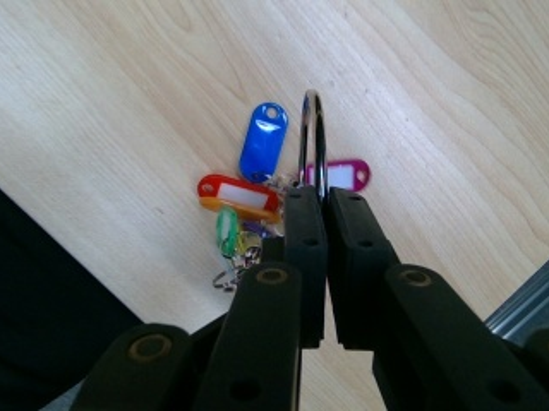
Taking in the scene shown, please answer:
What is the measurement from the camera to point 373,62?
0.23m

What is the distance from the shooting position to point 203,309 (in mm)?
233

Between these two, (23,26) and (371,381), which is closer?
(23,26)

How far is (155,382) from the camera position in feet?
0.17

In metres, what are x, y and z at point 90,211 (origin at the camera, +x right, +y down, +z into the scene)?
(-0.104, 0.003, 0.215)

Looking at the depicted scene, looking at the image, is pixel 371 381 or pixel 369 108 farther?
pixel 371 381

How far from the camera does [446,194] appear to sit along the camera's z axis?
0.812 ft

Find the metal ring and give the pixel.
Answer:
(314, 136)

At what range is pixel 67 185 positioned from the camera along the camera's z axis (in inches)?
8.32

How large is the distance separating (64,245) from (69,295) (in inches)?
1.39

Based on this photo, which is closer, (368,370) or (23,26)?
(23,26)

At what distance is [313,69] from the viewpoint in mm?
222

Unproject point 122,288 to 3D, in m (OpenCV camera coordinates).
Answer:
(-0.089, 0.049, 0.224)

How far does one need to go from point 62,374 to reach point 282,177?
18.8 cm

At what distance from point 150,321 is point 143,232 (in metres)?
0.06

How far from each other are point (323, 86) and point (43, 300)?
0.21 metres

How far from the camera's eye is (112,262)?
221 mm

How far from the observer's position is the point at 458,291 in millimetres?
260
